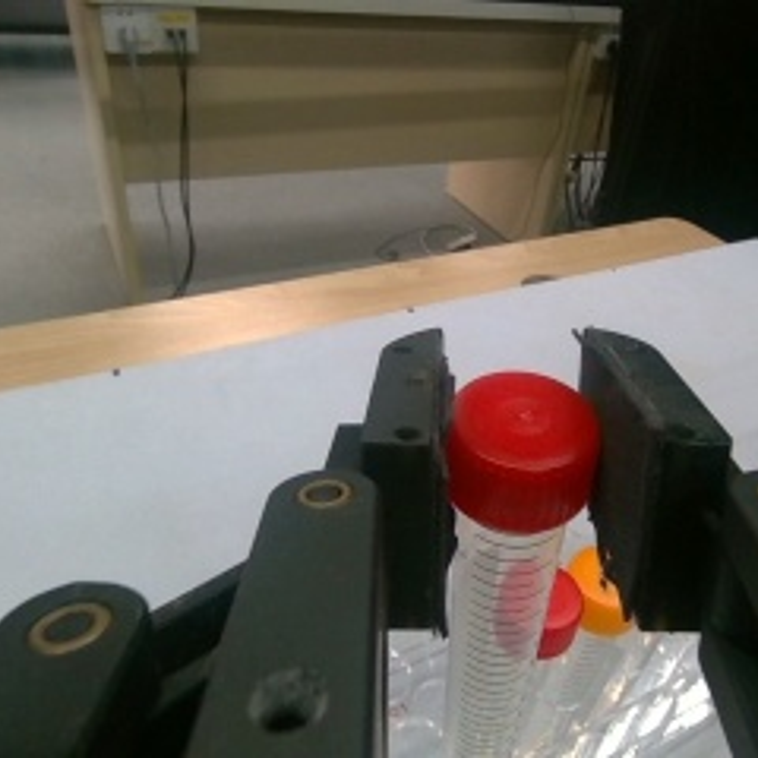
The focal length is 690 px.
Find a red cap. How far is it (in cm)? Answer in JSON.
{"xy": [522, 434], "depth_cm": 9.6}
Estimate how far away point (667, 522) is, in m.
0.079
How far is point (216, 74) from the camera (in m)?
1.421
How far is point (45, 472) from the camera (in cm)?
33.8
